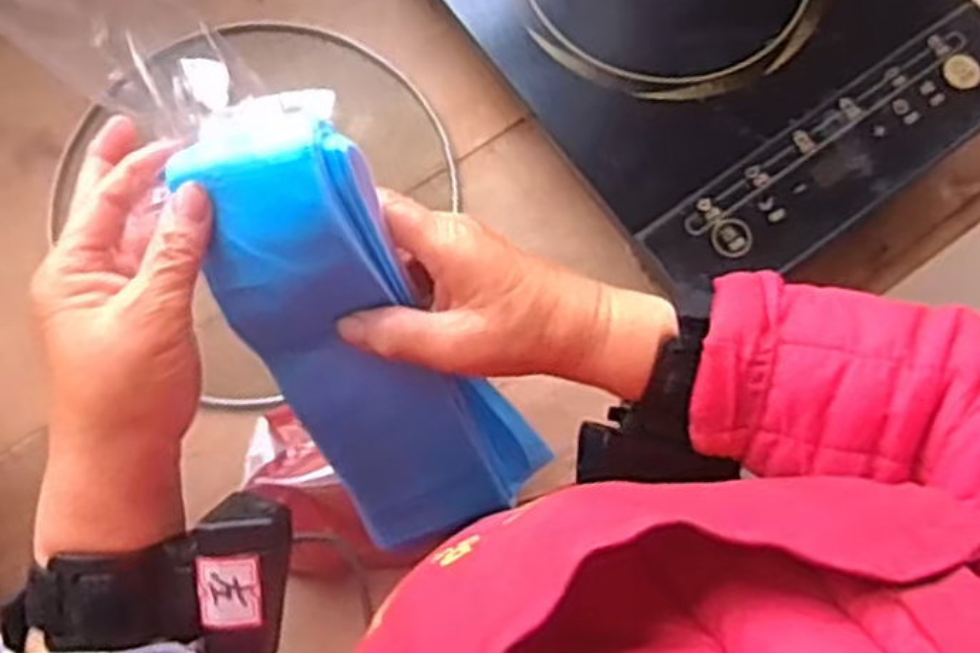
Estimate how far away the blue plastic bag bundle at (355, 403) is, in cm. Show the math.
Edges: (225, 131), (474, 521)
Actual size ≈ 20.1 cm
Apparent size = √((474 - 225)² + (521 - 131)²) = 463 px
Focal length ≈ 1030 px
Depth = focal length · actual size / apparent size = 1030 · 20.1 / 463 = 44.7 cm
